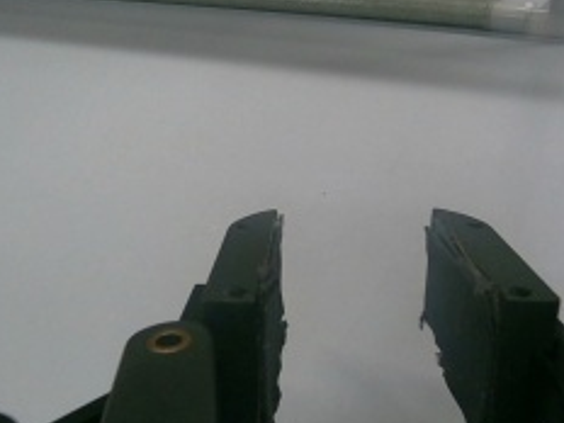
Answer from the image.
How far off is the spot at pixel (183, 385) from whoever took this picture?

About 6.2 centimetres

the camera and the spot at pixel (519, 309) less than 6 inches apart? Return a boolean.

True

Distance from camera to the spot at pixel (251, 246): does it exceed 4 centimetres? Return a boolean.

True

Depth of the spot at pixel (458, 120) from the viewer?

About 19.0 centimetres

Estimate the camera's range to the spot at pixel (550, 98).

About 18.9 centimetres

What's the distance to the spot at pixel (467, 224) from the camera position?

About 9.1 centimetres

